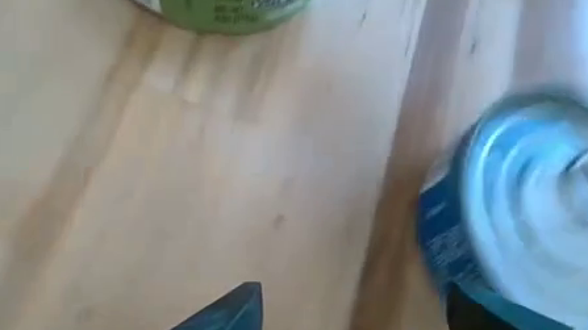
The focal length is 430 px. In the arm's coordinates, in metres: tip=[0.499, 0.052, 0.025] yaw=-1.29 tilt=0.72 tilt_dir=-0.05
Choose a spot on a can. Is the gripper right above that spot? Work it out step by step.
Can: at (563, 232)
Going straight down, the gripper lands at: (331, 310)
Gap right in the picture ≈ 0.062 m
Gap up in the picture ≈ 0.022 m
Picture right, in the arm's axes = (cos(yaw), sin(yaw)) = (cos(-1.29), sin(-1.29)) = (0.277, -0.961)
Picture up, in the arm's axes = (-sin(yaw), cos(yaw)) = (0.961, 0.277)
Move = gap right × picture right + gap up × picture up = 0.062 × (0.277, -0.961) + 0.022 × (0.961, 0.277) = (0.038, -0.053) m
Goal = tip + move = (0.499, 0.052) + (0.038, -0.053) = (0.537, -0.001) m
Distance to move = √(0.038² + (-0.053)²) = 0.065 m
Lined up (within 0.02 m)? 0.065 ≥ 0.02, so no
